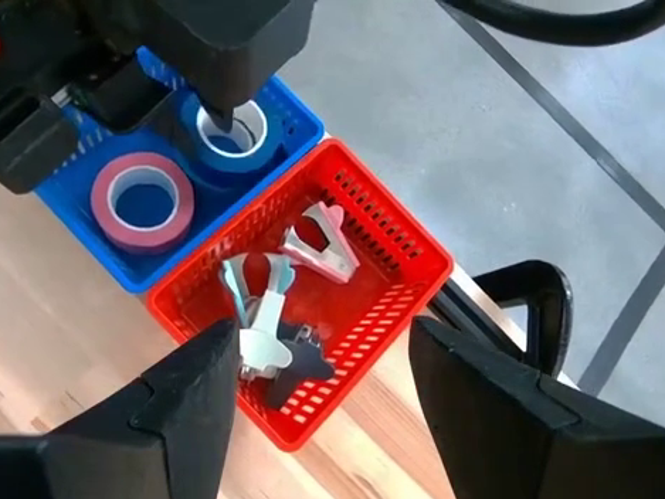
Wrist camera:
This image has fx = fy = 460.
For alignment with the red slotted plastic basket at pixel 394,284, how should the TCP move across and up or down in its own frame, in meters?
Right: 0.064 m; down: 0.074 m
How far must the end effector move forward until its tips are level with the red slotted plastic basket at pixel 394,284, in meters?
0.197 m
